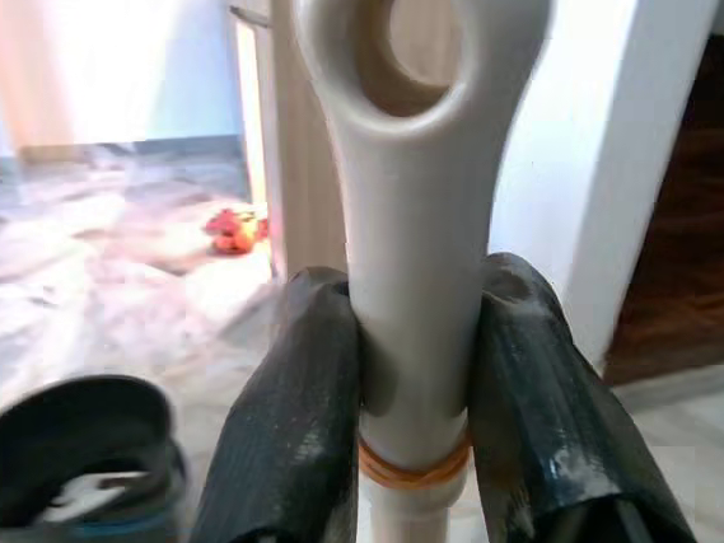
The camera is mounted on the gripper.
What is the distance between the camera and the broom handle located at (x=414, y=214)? 6.5 cm
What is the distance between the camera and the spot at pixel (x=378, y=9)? 6.2 cm
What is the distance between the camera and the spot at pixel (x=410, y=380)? 8.2 cm
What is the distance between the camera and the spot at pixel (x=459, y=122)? 5.9 cm
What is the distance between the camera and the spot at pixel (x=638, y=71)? 75.7 cm
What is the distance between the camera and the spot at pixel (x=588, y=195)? 83.7 cm
